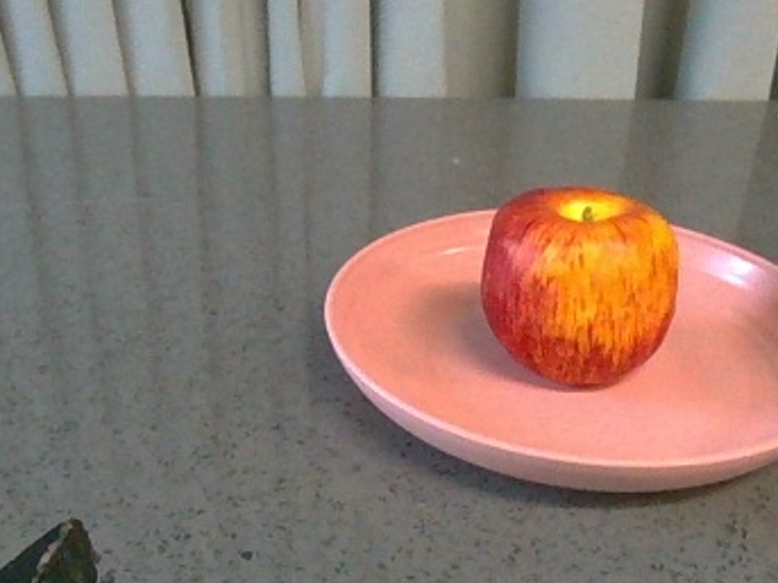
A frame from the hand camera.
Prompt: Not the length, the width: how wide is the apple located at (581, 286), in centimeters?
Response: 6.8 centimeters

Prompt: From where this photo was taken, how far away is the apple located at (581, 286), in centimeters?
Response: 30.2 centimeters

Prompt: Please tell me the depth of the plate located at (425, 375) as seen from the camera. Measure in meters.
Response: 0.343 meters

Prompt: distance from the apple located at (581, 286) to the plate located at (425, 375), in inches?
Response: 2.8 inches

